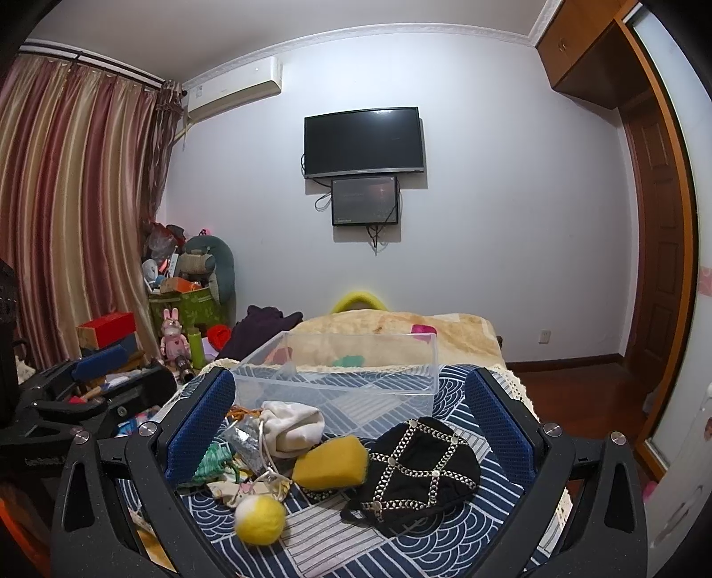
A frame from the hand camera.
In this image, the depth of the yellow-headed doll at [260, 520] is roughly 14.2 centimetres.
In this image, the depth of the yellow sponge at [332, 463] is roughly 19.5 centimetres.
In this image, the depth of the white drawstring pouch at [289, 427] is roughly 22.9 centimetres.
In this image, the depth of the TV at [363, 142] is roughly 144.7 centimetres.
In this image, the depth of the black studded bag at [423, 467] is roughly 20.7 centimetres.
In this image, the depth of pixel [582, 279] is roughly 136.1 centimetres.
